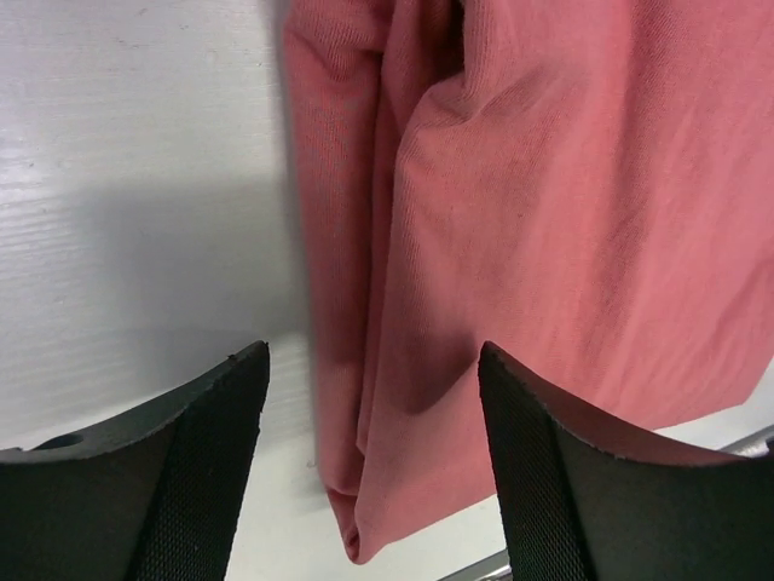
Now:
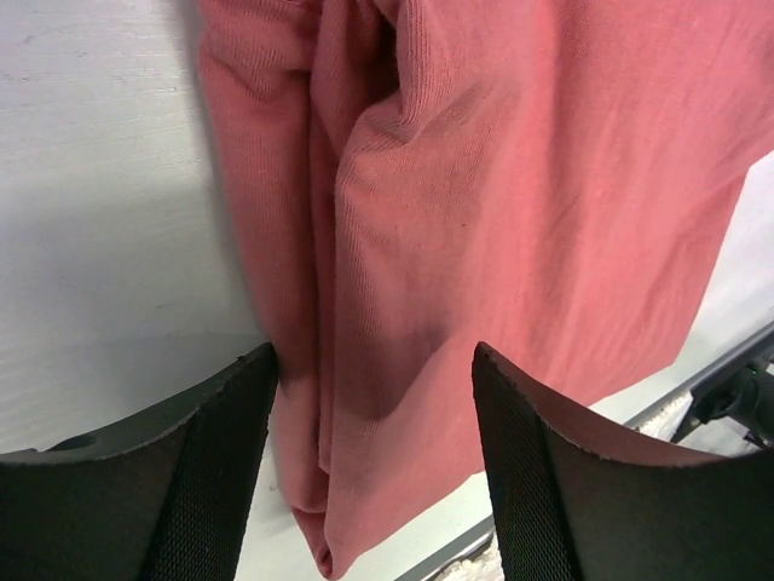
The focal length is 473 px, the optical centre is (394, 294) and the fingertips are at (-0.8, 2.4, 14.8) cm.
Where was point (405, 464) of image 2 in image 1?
[442, 454]
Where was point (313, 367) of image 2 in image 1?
[360, 340]
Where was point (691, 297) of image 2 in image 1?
[769, 331]
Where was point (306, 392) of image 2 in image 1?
[351, 369]
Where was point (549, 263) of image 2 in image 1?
[609, 270]
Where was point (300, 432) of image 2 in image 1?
[341, 408]
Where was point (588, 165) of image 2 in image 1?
[658, 169]
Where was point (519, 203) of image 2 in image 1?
[580, 204]
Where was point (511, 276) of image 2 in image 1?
[567, 278]
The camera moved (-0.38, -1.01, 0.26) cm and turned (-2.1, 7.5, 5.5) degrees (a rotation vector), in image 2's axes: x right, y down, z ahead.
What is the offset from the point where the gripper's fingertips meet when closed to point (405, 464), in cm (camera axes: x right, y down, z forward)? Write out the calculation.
Match in image 1: (442, 454)
Lens distortion: small
With the camera's turn undone = (442, 454) rotated by (2.1, -7.5, -5.5) degrees = (394, 432)
Shift in y = 432 - 464 = -32 px
Pixels from centre = 432 - 294 = 138 px
Depth = (focal length * move down - pixels from centre * move ahead) / shift = (473 * (-1.01) - 138 * 0.26) / (-32) = (-477.73 - 35.88) / (-32) = -513.61 / (-32) = 16.1 cm
Right of the camera = (x - centre x) * depth / focal length = (405 - 394) * 16.1 / 473 = 0.4 cm
Down from the camera = (y - centre y) * depth / focal length = (464 - 294) * 16.1 / 473 = 5.8 cm
From the fingertips = (right, down, depth) - fingertips = (0.4, 5.8, 16.1) - (-0.8, 2.4, 14.8) = (1.2, 3.4, 1.3) cm
Between the fingers? no
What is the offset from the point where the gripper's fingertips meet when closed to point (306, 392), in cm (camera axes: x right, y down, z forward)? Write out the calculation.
Match in image 1: (351, 369)
Lens distortion: small
With the camera's turn undone = (351, 369) rotated by (2.1, -7.5, -5.5) degrees = (295, 359)
Shift in y = 359 - 392 = -33 px
Pixels from centre = 359 - 294 = 65 px
Depth = (focal length * move down - pixels from centre * move ahead) / shift = (473 * (-1.01) - 65 * 0.26) / (-33) = (-477.73 - 16.9) / (-33) = -494.63 / (-33) = 15.0 cm
Right of the camera = (x - centre x) * depth / focal length = (306 - 394) * 15.0 / 473 = -2.8 cm
Down from the camera = (y - centre y) * depth / focal length = (392 - 294) * 15.0 / 473 = 3.1 cm
From the fingertips = (right, down, depth) - fingertips = (-2.8, 3.1, 15.0) - (-0.8, 2.4, 14.8) = (-2.0, 0.7, 0.2) cm
Between the fingers? yes
